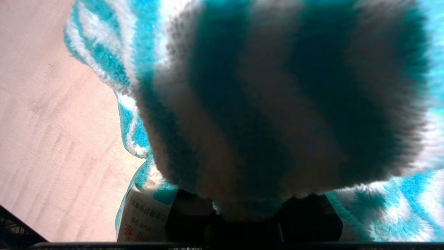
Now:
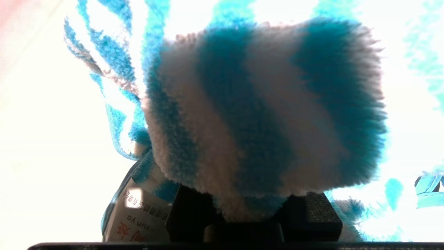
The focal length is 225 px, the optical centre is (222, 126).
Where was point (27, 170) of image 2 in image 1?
[67, 89]
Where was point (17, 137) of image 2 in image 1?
[57, 57]
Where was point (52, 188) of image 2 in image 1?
[87, 106]
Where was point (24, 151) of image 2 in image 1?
[63, 71]
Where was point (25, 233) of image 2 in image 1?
[67, 144]
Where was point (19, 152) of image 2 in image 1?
[60, 71]
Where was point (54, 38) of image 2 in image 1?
out of view
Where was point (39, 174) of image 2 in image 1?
[77, 93]
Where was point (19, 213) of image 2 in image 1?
[62, 126]
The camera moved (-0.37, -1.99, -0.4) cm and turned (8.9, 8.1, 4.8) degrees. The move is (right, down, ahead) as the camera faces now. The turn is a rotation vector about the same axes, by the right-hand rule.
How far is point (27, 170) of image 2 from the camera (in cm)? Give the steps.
Same point in image 1: (67, 89)
Lens distortion: small
Without the rotation = (67, 89) rotated by (-8.9, -8.1, -4.8) degrees = (15, 138)
Parallax in y = 138 - 170 = -32 px
Pixels from centre = 138 - 126 = 12 px
Depth = (focal length × move down - pixels from centre × move ahead) / parallax = (225 × (-1.99) - 12 × (-0.4)) / (-32) = (-447.75 - (-4.8)) / (-32) = -442.95 / (-32) = 13.8 cm
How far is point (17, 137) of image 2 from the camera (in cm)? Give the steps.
Same point in image 1: (57, 57)
Lens distortion: small
Without the rotation = (57, 57) rotated by (-8.9, -8.1, -4.8) degrees = (4, 104)
Parallax in y = 104 - 137 = -33 px
Pixels from centre = 104 - 126 = -22 px
Depth = (focal length × move down - pixels from centre × move ahead) / parallax = (225 × (-1.99) - (-22) × (-0.4)) / (-33) = (-447.75 - 8.8) / (-33) = -456.55 / (-33) = 13.8 cm
